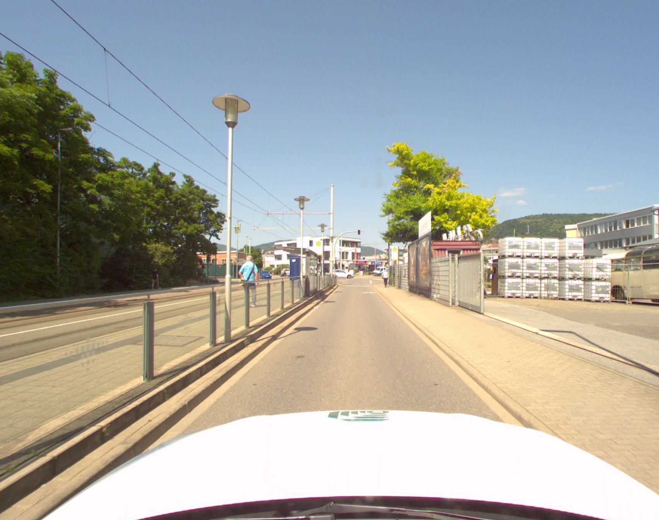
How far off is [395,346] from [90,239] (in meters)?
23.9

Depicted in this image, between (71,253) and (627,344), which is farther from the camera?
(71,253)

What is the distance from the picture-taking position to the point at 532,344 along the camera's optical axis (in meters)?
6.86

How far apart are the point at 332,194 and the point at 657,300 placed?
2766 centimetres

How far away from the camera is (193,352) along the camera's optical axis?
242 inches

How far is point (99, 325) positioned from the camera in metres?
10.0

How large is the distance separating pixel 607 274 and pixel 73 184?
2984 cm

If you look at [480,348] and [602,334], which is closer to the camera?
[480,348]

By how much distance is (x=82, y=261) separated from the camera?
23.8 m

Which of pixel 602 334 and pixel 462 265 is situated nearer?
pixel 602 334

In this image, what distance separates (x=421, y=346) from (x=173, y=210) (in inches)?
1272

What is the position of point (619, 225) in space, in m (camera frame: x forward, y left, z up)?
(66.37, -54.28, 6.42)

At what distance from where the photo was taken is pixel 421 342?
776cm

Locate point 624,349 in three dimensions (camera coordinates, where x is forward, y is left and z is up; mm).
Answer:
(6683, -5611, -1668)

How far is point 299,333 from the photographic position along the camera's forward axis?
9416 millimetres

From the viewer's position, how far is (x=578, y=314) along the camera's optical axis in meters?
11.8

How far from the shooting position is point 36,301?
19.6 m

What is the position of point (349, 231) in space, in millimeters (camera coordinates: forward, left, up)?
(44755, -2561, 3407)

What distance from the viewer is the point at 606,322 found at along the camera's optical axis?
34.1 ft

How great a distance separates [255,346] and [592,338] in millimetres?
7189

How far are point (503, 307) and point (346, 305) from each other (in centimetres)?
666

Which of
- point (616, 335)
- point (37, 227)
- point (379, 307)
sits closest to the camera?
point (616, 335)

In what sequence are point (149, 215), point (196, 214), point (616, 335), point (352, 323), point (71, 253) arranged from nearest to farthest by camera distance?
point (616, 335), point (352, 323), point (71, 253), point (149, 215), point (196, 214)
